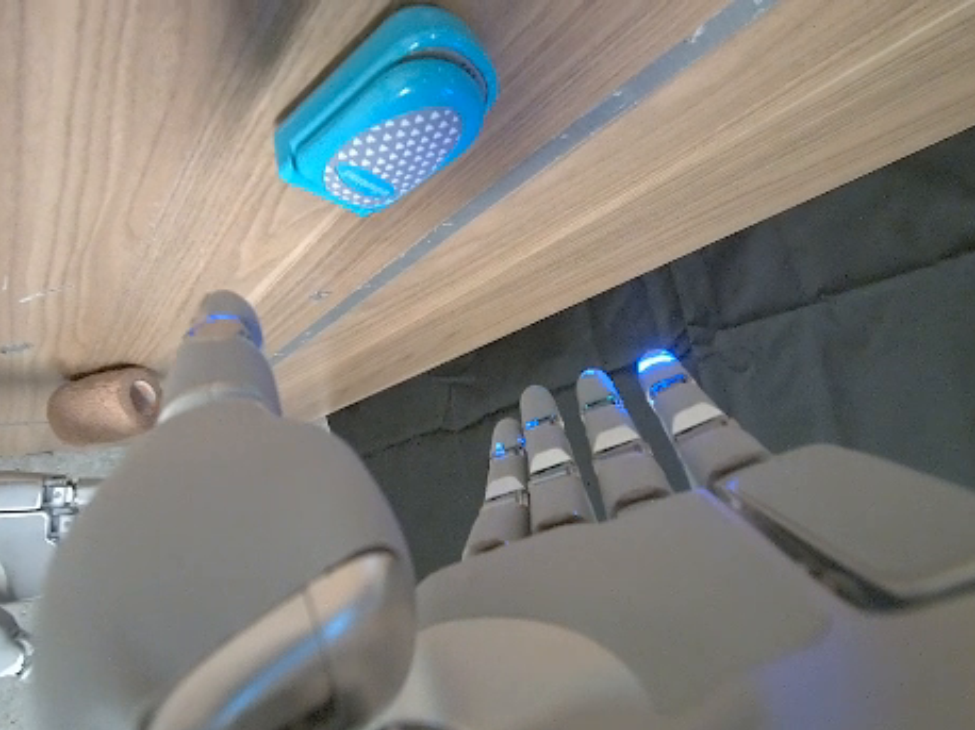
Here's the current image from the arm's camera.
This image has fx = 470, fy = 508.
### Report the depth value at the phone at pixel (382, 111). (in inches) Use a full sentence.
From the lens, the phone at pixel (382, 111) is about 6.5 in away.

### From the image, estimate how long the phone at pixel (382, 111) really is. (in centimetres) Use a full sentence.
The span of the phone at pixel (382, 111) along its longest direction is 8.2 cm.

